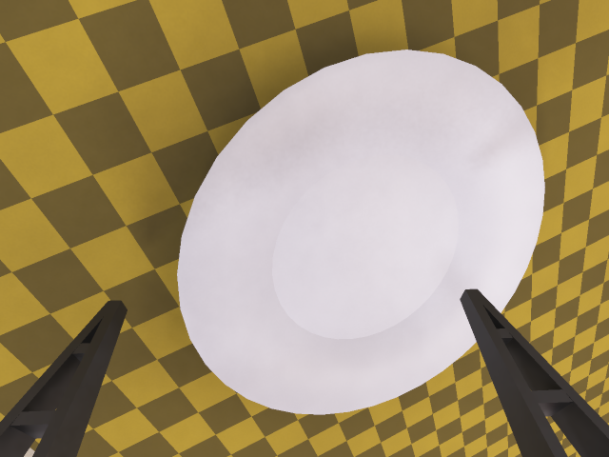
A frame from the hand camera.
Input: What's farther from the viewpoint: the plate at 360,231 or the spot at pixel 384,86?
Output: plate at 360,231
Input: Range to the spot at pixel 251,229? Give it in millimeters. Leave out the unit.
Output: 116
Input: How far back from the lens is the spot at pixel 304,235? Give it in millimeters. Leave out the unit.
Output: 131
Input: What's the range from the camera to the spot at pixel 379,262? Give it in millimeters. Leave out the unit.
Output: 147
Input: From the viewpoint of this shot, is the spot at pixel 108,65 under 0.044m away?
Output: no
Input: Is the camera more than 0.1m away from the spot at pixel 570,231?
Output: yes
